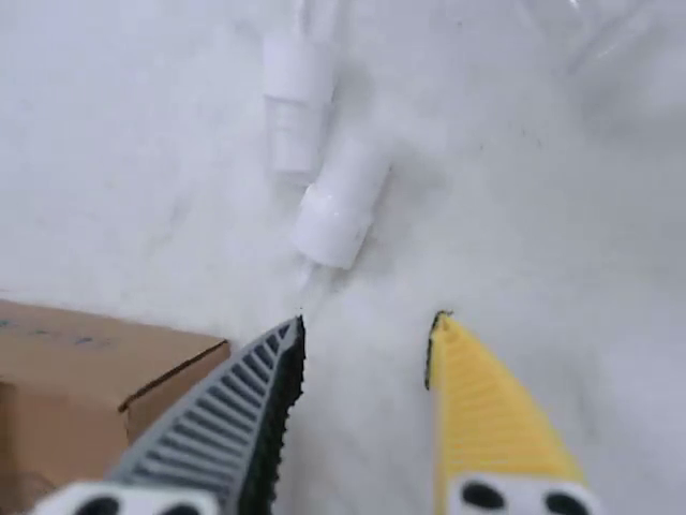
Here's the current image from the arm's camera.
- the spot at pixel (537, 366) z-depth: 15.2 cm
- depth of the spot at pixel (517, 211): 15.0 cm
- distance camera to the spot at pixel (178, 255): 20.2 cm
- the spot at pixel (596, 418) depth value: 14.8 cm
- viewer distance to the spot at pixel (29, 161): 22.7 cm
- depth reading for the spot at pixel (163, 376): 15.8 cm
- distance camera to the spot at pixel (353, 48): 16.4 cm
